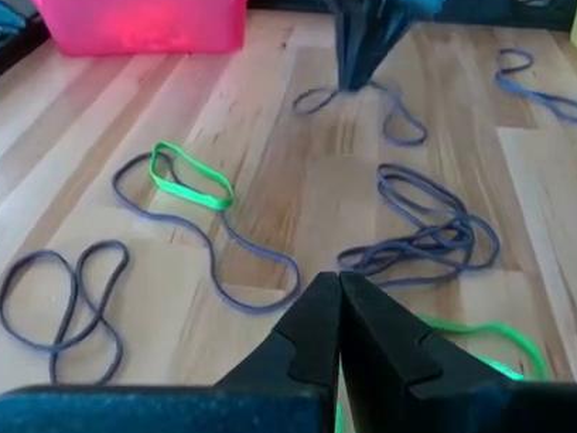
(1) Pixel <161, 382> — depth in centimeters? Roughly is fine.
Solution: 19 cm.
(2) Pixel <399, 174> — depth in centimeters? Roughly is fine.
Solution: 30 cm.
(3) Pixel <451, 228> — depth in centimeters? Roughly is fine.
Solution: 26 cm.
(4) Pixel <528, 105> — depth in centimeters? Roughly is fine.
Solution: 36 cm.
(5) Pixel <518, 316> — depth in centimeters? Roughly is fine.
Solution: 22 cm.
